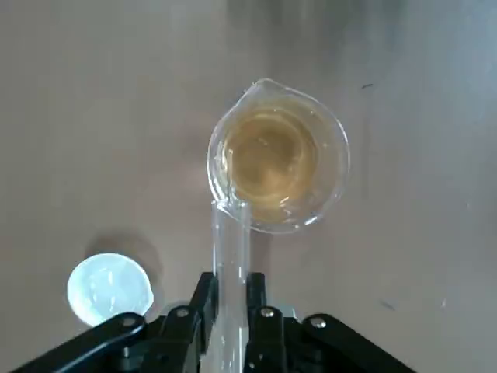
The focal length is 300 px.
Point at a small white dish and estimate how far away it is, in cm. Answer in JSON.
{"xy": [107, 285], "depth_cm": 24.7}
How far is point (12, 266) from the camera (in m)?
0.26
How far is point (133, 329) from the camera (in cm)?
10.1
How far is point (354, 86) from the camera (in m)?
0.25
